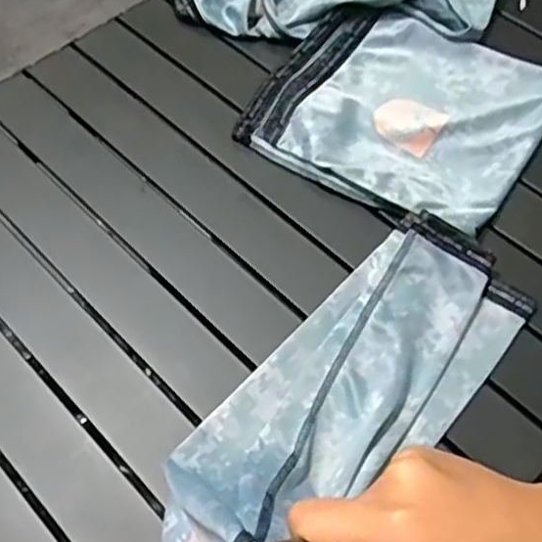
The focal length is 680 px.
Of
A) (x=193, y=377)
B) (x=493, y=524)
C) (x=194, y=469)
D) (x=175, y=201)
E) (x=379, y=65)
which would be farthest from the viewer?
(x=379, y=65)

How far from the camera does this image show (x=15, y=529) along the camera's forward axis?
444 millimetres

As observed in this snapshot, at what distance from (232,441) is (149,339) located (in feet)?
0.34

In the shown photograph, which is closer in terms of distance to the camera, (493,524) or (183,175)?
(493,524)

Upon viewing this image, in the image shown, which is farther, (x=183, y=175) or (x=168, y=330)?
(x=183, y=175)

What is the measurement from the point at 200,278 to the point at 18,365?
15.5cm

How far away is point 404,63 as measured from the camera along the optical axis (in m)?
0.68

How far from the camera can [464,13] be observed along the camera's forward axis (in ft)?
2.27

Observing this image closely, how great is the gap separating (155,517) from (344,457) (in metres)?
0.13

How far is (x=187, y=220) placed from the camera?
1.891 ft

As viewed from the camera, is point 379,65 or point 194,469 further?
point 379,65

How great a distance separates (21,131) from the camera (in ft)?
2.09

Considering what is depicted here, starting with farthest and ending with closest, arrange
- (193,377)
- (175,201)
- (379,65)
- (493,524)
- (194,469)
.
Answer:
1. (379,65)
2. (175,201)
3. (193,377)
4. (194,469)
5. (493,524)

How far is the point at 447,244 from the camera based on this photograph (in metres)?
0.53

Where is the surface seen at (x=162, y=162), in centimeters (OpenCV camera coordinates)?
(-9.7, -9.7, 60.6)

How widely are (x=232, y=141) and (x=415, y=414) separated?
0.983 feet

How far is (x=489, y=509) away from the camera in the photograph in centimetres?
26.5

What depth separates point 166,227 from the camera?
0.57m

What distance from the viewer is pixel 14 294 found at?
1.773 ft

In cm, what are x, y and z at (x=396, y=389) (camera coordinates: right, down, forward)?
(8.9, 8.4, 48.3)

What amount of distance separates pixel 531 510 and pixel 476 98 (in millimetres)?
479

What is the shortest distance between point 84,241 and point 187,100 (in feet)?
0.63

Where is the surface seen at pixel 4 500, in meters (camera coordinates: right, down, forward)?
(-0.182, 0.156, 0.454)
